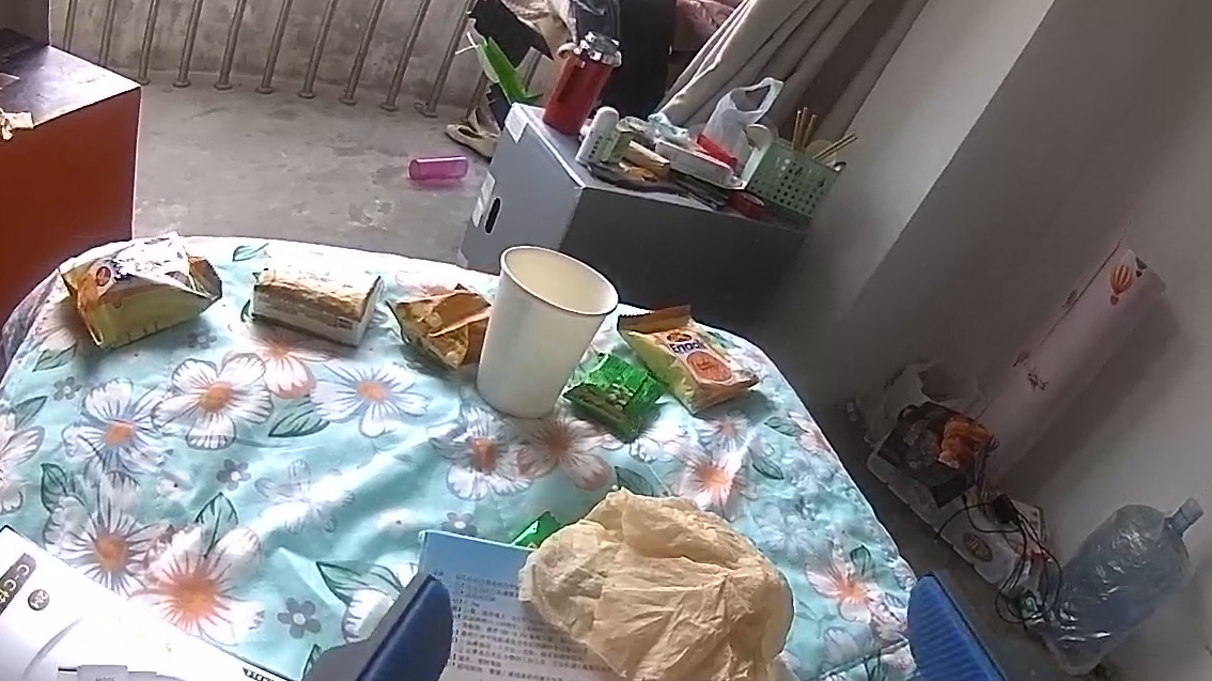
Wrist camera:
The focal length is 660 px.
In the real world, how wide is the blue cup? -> This photo doesn't show any blue cup.
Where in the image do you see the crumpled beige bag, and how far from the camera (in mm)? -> (670, 594), 244 mm
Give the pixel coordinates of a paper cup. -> (541, 329)
